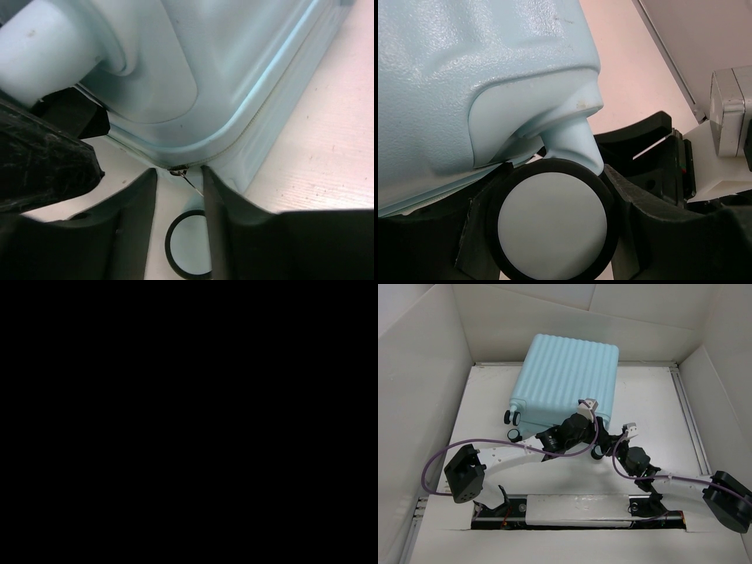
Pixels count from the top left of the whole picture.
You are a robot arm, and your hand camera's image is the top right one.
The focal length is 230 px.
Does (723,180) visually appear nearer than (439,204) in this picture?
No

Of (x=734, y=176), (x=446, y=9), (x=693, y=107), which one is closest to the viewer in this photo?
(x=446, y=9)

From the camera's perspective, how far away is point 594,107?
4.20 inches

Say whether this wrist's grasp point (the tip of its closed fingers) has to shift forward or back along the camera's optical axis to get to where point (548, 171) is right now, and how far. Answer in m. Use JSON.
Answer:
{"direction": "back", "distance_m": 0.049}

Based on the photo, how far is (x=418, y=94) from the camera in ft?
0.26

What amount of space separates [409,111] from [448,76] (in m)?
0.02

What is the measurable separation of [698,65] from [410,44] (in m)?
0.61

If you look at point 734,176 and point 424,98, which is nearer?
point 424,98

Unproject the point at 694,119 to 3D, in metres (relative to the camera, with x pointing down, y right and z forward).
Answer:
(-0.056, 0.297, 0.528)

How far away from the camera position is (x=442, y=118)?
0.08 metres

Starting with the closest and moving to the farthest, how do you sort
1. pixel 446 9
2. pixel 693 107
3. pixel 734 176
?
pixel 446 9
pixel 734 176
pixel 693 107

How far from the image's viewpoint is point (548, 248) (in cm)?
9.8

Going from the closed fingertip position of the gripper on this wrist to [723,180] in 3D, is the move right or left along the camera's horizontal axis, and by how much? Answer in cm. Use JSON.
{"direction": "right", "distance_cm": 9.7}

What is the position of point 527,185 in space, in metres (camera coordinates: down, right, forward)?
(0.018, -0.017, 0.099)

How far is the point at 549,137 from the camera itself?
11.1 centimetres

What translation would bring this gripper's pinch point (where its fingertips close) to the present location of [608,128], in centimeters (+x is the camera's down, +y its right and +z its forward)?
(-4.3, 7.9, 25.3)

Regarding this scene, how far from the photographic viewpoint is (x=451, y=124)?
0.276ft

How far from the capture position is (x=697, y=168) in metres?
0.15

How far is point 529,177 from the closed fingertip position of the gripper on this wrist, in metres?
0.05

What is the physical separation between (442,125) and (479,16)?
44 mm

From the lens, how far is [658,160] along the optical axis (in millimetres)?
169

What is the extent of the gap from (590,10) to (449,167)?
447 mm

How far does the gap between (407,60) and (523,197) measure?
6.6 centimetres

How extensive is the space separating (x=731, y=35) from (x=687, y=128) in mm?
212

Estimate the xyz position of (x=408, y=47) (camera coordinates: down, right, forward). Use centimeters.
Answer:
(-3.3, -5.3, 7.6)

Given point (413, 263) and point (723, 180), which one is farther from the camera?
point (723, 180)

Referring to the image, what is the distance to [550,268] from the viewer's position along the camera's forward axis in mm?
97
